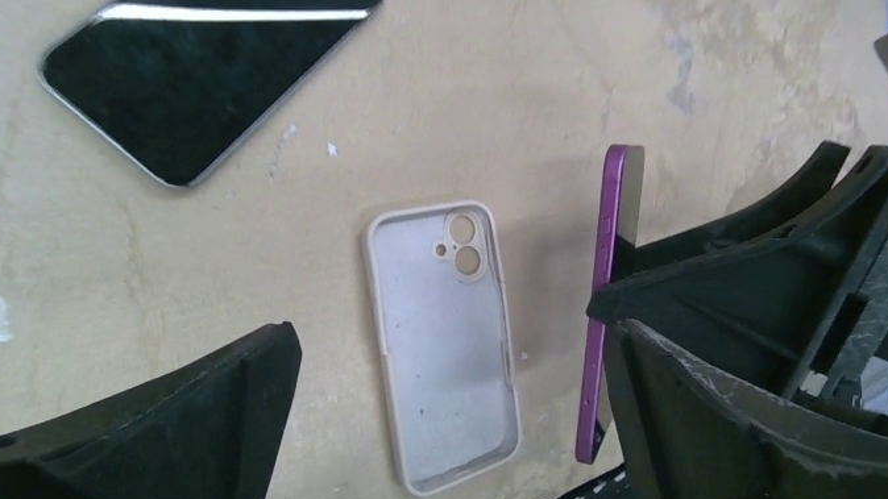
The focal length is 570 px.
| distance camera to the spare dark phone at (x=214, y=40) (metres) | 0.243 |
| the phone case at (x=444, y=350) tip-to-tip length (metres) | 0.155 |
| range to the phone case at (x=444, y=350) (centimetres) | 31.3 |
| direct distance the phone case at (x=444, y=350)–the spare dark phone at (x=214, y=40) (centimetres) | 18.9 |
